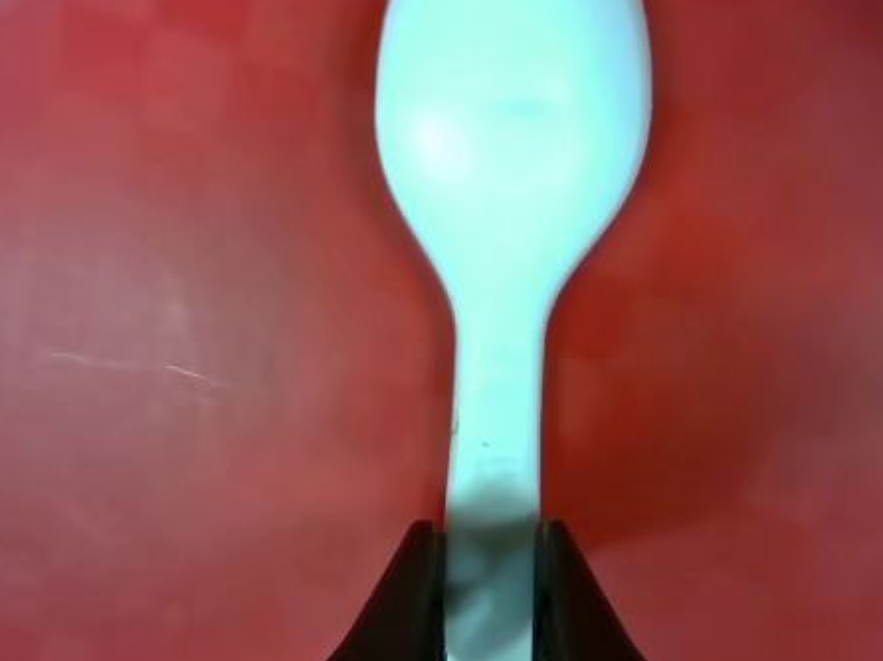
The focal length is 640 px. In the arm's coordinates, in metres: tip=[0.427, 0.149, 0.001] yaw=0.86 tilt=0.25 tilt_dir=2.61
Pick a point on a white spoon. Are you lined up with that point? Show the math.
White spoon: at (515, 40)
Where the gripper would land: (487, 551)
Offset right in the image ≈ 0.003 m
Offset up in the image ≈ 0.070 m
Image right, in the arm's axes = (cos(yaw), sin(yaw)) = (cos(0.86), sin(0.86)) = (0.652, 0.758)
Image up, in the arm's axes = (-sin(yaw), cos(yaw)) = (-0.758, 0.652)
Move = offset right * image right + offset up * image up = 0.003 * (0.652, 0.758) + 0.070 * (-0.758, 0.652) = (-0.051, 0.048) m
Goal = tip + move = (0.427, 0.149) + (-0.051, 0.048) = (0.376, 0.197) m
Length of the move = sqrt((-0.051)^2 + 0.048^2) = 0.070 m
Lined up (within 0.02 m)? 0.070 >= 0.02, so no
